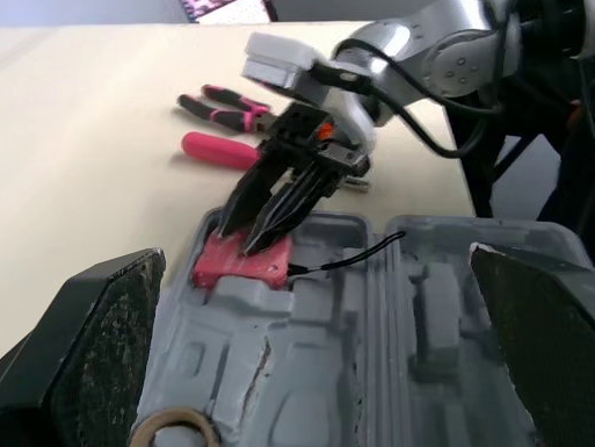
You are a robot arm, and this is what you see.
> Estimate the depth separation of the surface at (201, 88) relative to the surface at (404, 21). No need to be exact. Tell me briefly.
Close to 20 cm.
> the depth at the surface at (115, 261)? No need to be exact. Tell me briefly.
Somewhere near 9 cm.
> Let me know the depth of the surface at (470, 231). No need to be exact. Tell me briefly.
About 30 cm.
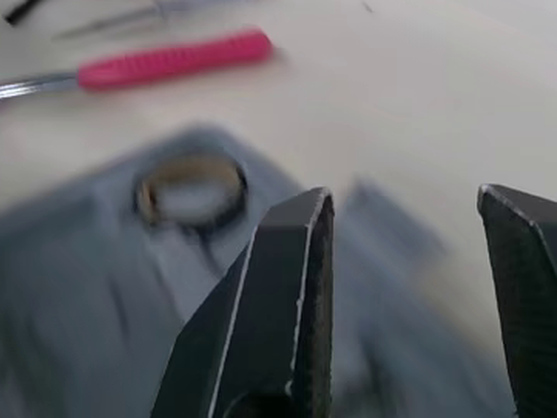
> the depth at the surface at (113, 193)? No need to be exact. Tell me briefly.
Somewhere near 25 cm.
> Let me know the depth of the surface at (111, 381). No need to be exact. Tell me briefly.
About 20 cm.
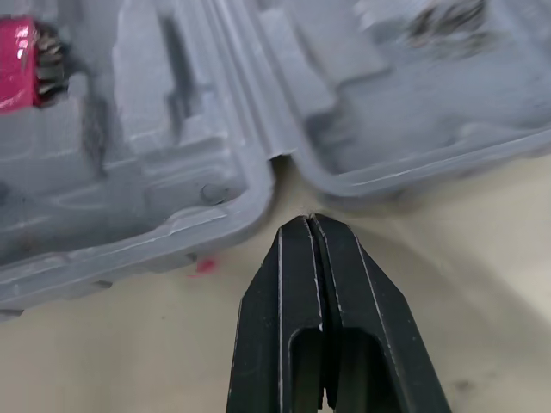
> the depth at the surface at (313, 309)? No need to be exact. Tell me briefly.
Somewhere near 6 cm.
> Let me know the depth of the surface at (140, 138). No need to be exact. Tell me briefly.
About 11 cm.
